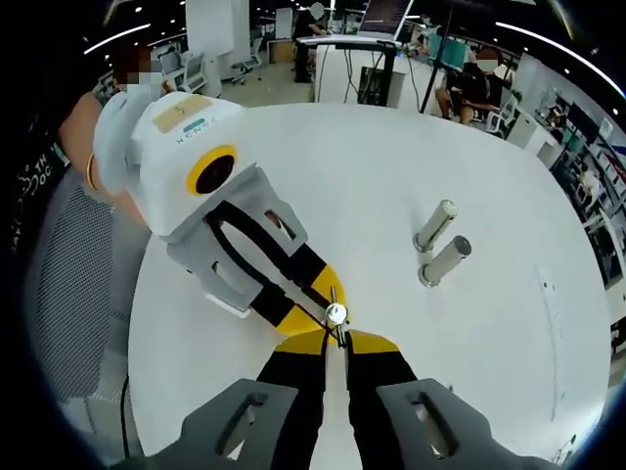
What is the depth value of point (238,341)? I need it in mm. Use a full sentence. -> The camera sees point (238,341) at a depth of 159 mm.
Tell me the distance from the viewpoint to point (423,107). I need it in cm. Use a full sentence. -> Relative to the camera, point (423,107) sits at a depth of 140.4 cm.
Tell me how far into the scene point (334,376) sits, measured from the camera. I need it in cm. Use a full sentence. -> Point (334,376) sits 14.7 cm from the camera.
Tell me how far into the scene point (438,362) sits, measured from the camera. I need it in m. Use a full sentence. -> Point (438,362) lies at roughly 0.151 m from the camera.
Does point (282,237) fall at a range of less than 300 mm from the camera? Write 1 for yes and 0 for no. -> 1
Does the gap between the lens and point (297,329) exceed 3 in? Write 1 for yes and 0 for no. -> 1
